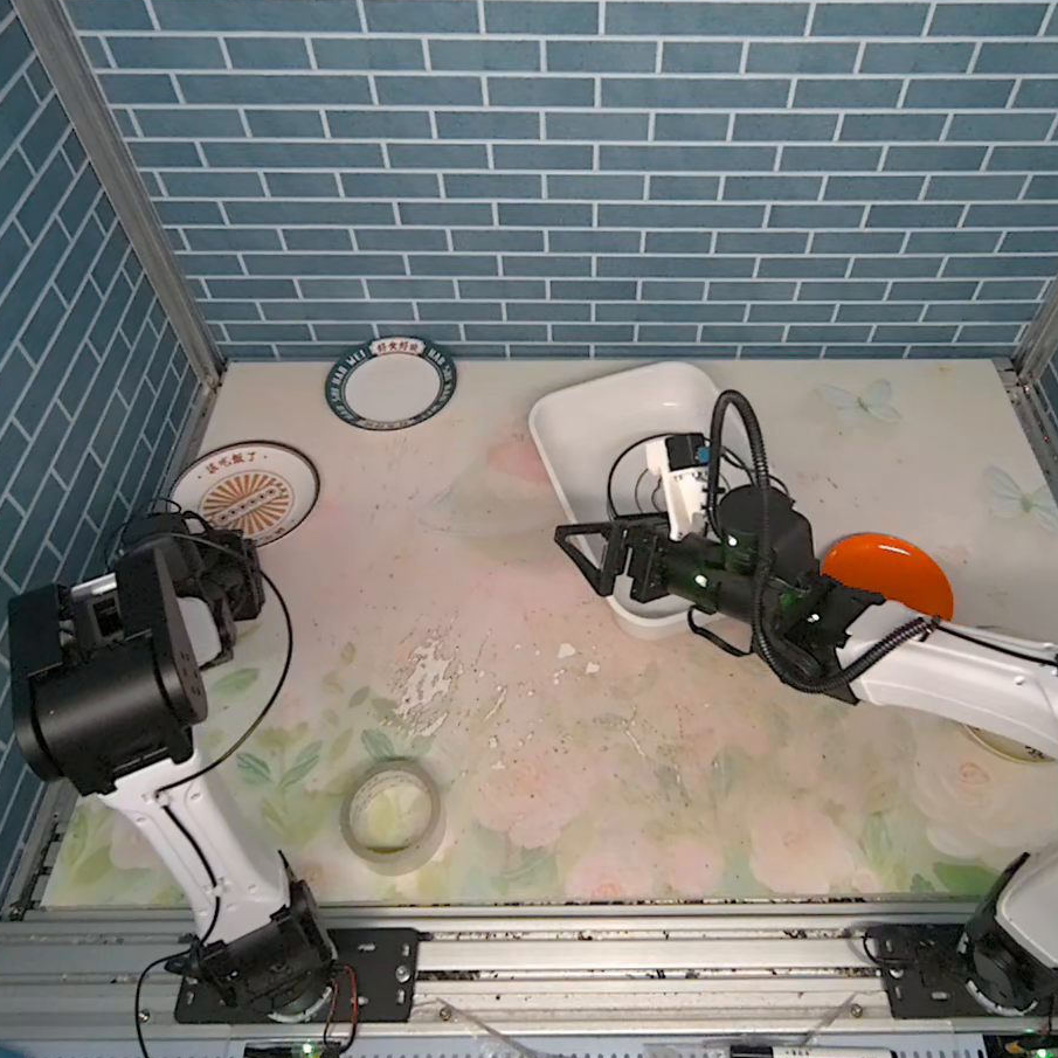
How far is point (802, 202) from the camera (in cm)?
107.9
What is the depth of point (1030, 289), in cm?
119.8
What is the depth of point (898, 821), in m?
0.84
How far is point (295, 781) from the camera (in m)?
0.87
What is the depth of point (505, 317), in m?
1.24
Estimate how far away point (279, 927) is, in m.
0.65
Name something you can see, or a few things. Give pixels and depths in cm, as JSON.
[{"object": "front aluminium base rail", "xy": [673, 1018], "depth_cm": 74.1}]
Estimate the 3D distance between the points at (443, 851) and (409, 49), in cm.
82.8
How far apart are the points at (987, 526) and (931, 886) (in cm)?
45.1
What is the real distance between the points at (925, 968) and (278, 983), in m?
0.54
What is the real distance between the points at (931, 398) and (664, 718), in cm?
63.2
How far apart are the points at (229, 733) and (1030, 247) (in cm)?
113.6
